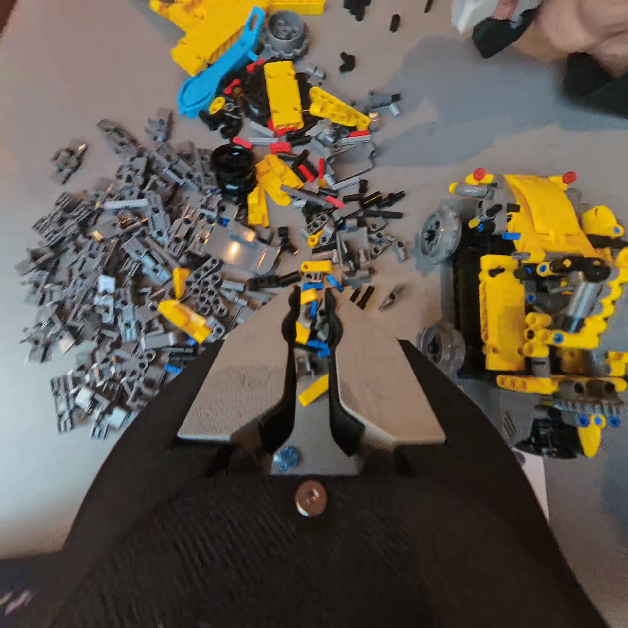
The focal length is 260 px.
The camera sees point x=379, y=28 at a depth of 9.2 inches.
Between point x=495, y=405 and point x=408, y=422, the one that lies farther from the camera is point x=495, y=405.
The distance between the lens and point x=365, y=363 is 3.4 inches.
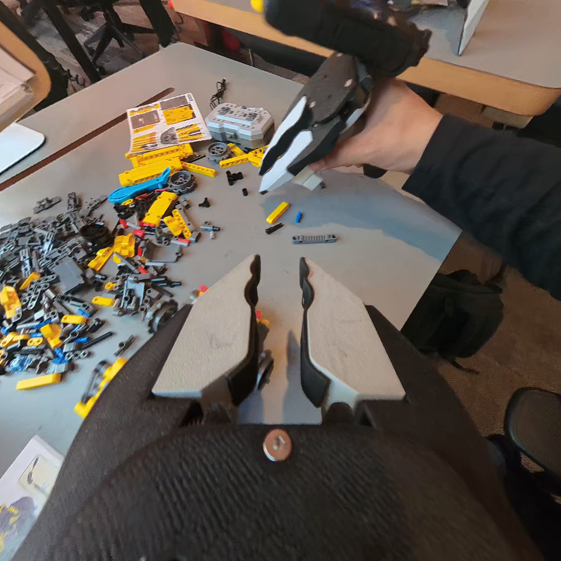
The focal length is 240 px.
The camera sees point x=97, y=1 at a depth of 68.2 inches.
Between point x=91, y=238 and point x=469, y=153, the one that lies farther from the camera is point x=91, y=238.
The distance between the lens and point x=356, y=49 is 7.0 inches.
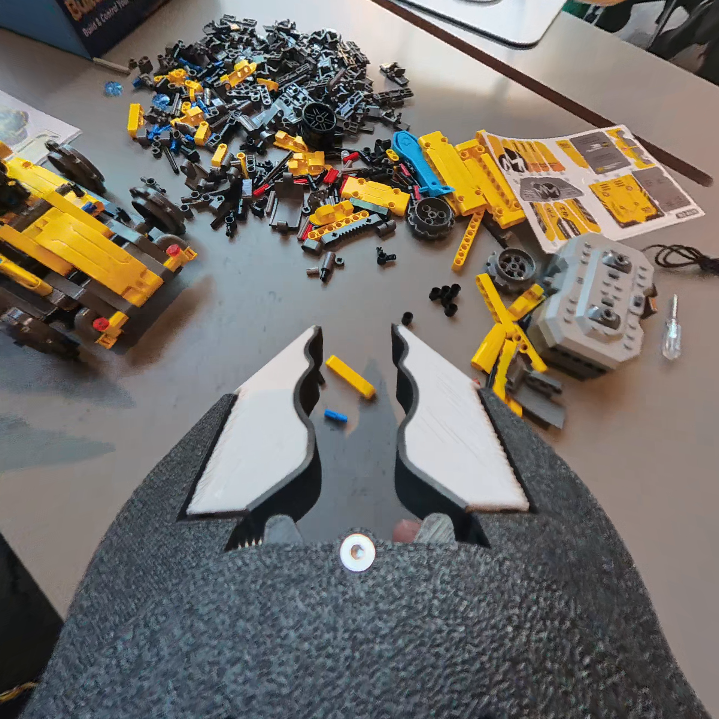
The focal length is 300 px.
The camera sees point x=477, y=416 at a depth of 3.4 inches.
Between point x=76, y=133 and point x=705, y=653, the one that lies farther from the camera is point x=76, y=133.
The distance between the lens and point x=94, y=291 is 7.2 inches.
